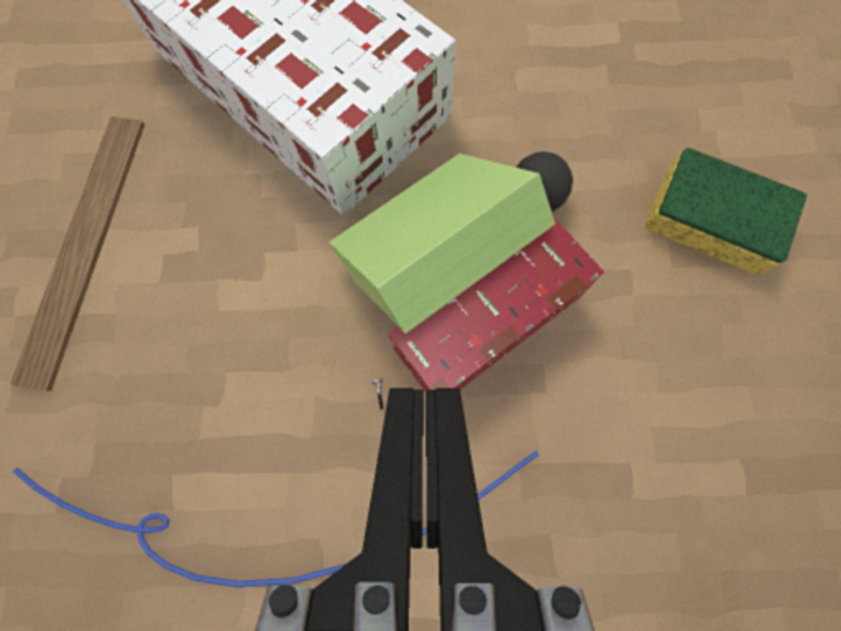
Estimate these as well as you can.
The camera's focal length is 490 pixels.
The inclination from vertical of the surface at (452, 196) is 48°.
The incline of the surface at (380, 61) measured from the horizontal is 0°.
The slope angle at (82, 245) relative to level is 0°.
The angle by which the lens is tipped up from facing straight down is 16°.
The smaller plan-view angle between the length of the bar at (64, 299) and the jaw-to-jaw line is 81°.
